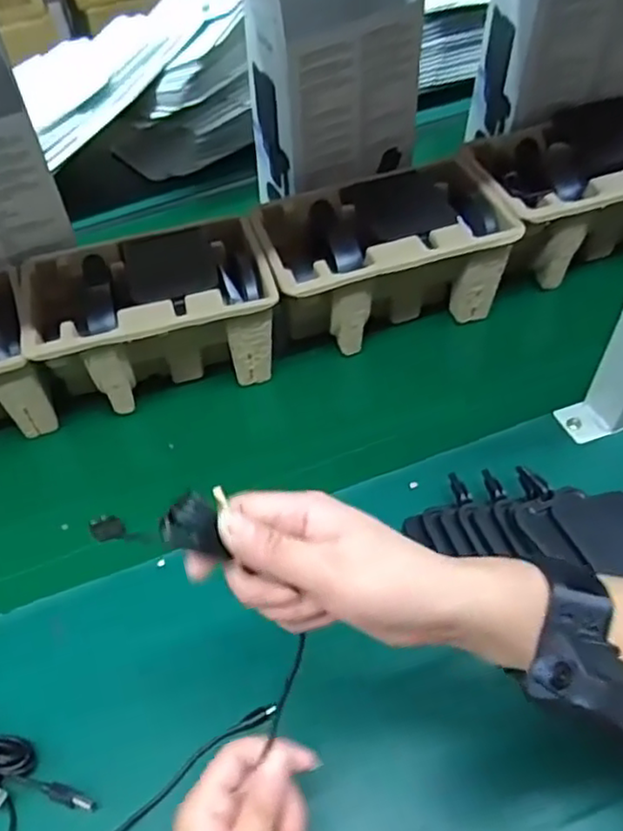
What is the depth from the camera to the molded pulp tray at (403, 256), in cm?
65.3
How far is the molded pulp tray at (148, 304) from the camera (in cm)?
63.7
